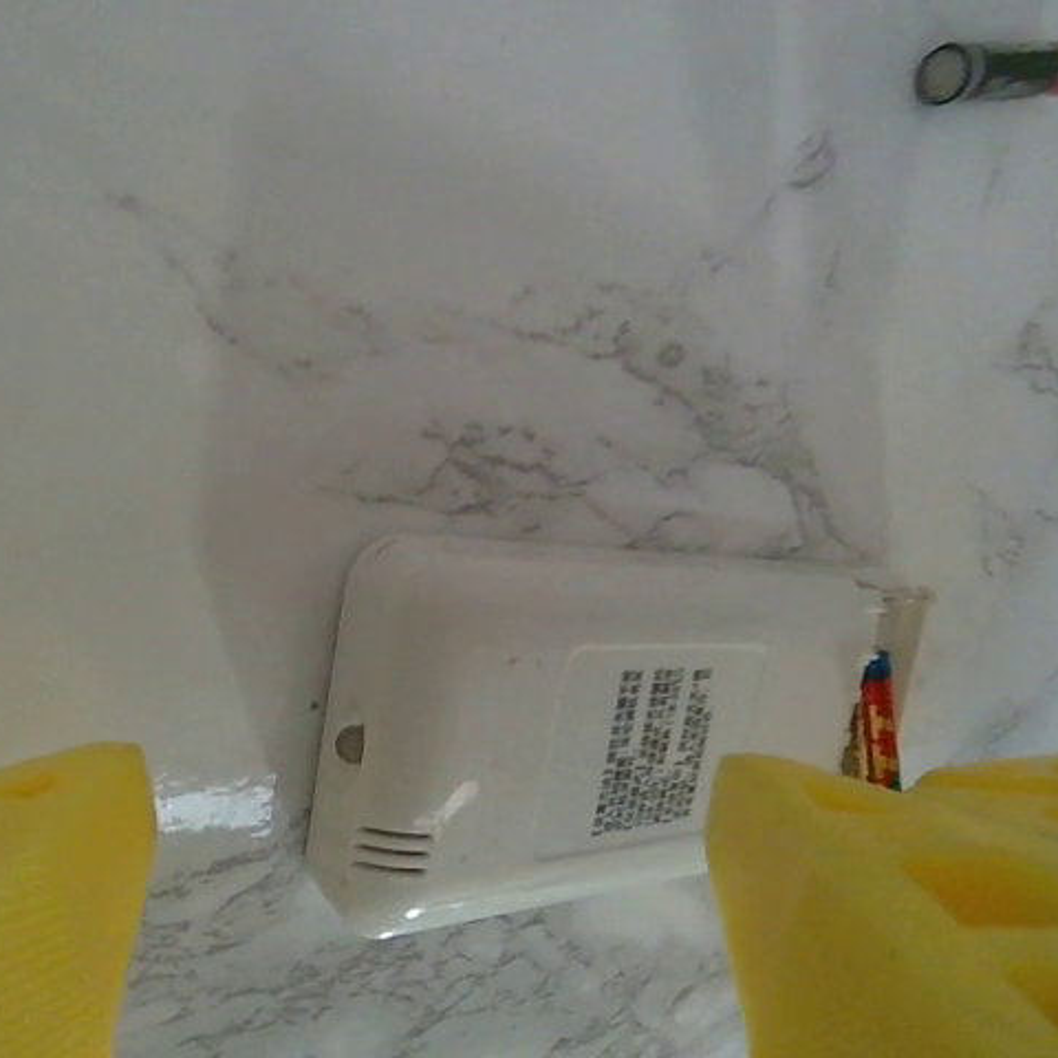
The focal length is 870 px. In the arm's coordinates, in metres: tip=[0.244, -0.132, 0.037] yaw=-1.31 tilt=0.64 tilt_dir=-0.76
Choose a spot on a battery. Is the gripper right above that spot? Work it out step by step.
Battery: pixel (1052, 67)
Spot straight below the gripper: (362, 735)
Gap right in the image ≈ 0.144 m
Gap up in the image ≈ 0.101 m
Image right, in the arm's axes = (cos(yaw), sin(yaw)) = (cos(-1.31), sin(-1.31)) = (0.258, -0.966)
Image up, in the arm's axes = (-sin(yaw), cos(yaw)) = (0.966, 0.258)
Move = gap right × image right + gap up × image up = 0.144 × (0.258, -0.966) + 0.101 × (0.966, 0.258) = (0.135, -0.113) m
New position = tip + move = (0.244, -0.132) + (0.135, -0.113) = (0.379, -0.245) m
Distance to move = √(0.135² + (-0.113)²) = 0.176 m
Lined up (within 0.02 m)? 0.176 ≥ 0.02, so no
